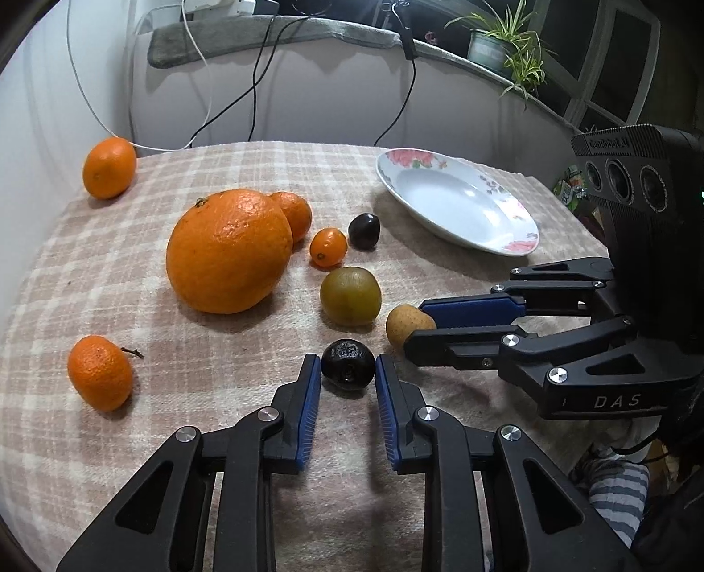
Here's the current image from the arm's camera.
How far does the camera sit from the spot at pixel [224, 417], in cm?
10.6 cm
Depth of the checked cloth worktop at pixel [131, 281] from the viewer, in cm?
14.0 cm
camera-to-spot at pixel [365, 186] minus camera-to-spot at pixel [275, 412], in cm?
19.3 cm
